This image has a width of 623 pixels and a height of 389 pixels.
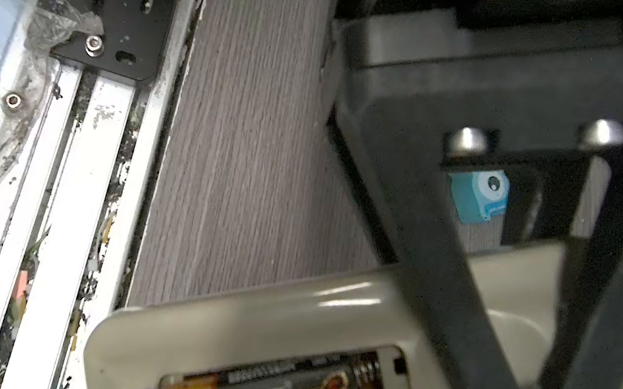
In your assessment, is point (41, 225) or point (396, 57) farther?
point (41, 225)

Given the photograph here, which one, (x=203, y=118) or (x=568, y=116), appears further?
(x=203, y=118)

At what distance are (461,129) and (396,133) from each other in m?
0.011

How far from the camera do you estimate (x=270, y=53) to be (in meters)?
0.268

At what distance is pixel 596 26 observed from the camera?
85 mm

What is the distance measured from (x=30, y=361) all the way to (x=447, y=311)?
0.628ft

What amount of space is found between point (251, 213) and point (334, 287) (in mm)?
144

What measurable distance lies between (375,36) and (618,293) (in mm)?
61

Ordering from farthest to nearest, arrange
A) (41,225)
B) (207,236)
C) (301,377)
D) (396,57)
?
1. (207,236)
2. (41,225)
3. (301,377)
4. (396,57)

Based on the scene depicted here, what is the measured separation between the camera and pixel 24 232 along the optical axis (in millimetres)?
195

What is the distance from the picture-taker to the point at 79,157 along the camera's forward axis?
8.33 inches

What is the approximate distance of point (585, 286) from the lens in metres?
0.101

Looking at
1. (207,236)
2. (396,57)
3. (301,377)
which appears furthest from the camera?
(207,236)

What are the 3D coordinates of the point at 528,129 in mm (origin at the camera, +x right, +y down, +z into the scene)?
(36, -11, 87)

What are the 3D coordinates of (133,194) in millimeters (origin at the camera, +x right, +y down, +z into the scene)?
(-95, 0, 222)

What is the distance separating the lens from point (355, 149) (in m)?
0.090

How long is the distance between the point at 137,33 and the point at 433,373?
0.675 feet

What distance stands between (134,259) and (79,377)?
58 millimetres

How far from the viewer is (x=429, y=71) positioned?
8.3 centimetres

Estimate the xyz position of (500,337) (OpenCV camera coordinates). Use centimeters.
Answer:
(3.7, 2.7, 10.7)

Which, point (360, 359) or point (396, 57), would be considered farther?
point (360, 359)

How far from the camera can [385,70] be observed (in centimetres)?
8.4

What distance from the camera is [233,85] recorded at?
0.837 feet
